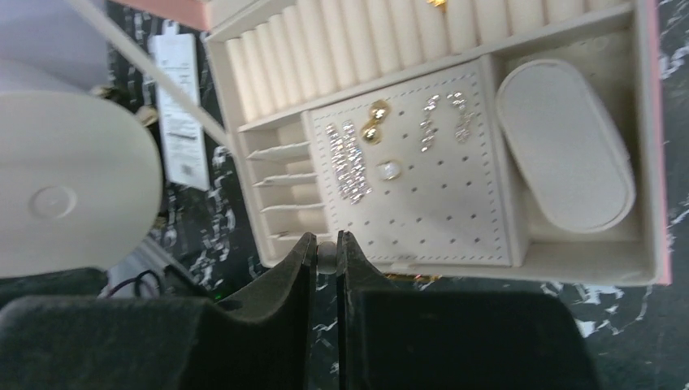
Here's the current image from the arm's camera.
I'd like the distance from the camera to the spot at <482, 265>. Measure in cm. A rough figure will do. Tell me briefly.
About 17 cm.
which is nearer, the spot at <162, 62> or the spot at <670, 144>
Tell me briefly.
Looks like the spot at <670, 144>.
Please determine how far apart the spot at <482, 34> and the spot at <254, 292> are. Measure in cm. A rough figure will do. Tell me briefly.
About 15 cm.
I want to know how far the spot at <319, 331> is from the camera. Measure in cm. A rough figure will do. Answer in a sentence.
It's about 38 cm away.
